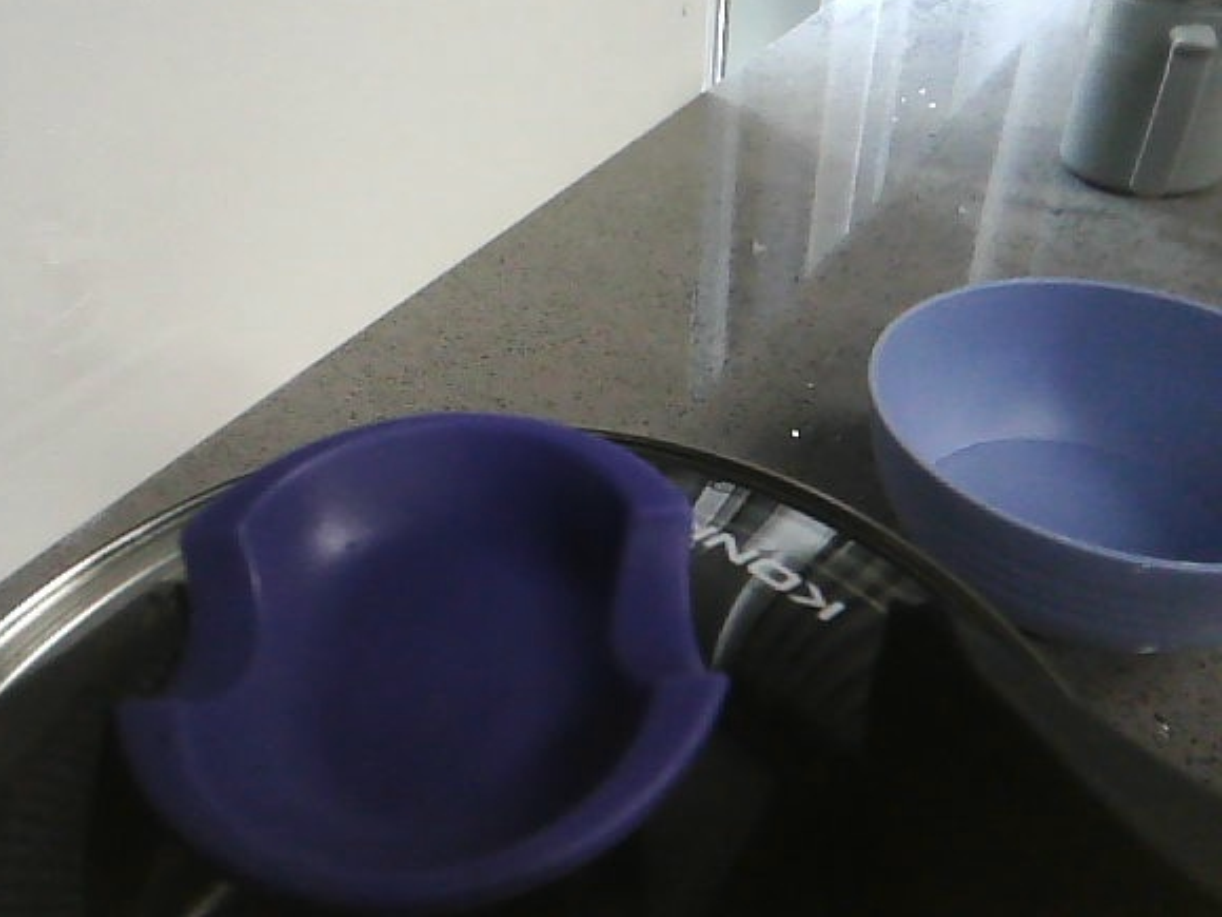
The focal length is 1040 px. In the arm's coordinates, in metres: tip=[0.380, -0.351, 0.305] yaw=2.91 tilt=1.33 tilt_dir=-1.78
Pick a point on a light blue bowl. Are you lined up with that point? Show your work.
Light blue bowl: pixel (1046, 405)
Going straight down, the gripper lands at: (545, 664)
Offset right in the picture: about 0.181 m
Offset up in the picture: about 0.241 m
Picture right, in the arm's axes = (cos(yaw), sin(yaw)) = (cos(2.91), sin(2.91)) = (-0.973, 0.230)
Picture up, in the arm's axes = (-sin(yaw), cos(yaw)) = (-0.230, -0.973)
Move = offset right * picture right + offset up * picture up = 0.181 * (-0.973, 0.230) + 0.241 * (-0.230, -0.973) = (-0.232, -0.193) m
New position = tip + move = (0.380, -0.351) + (-0.232, -0.193) = (0.148, -0.544) m
Distance to move = sqrt((-0.232)^2 + (-0.193)^2) = 0.302 m
Lined up (within 0.02 m)? 0.302 >= 0.02, so no
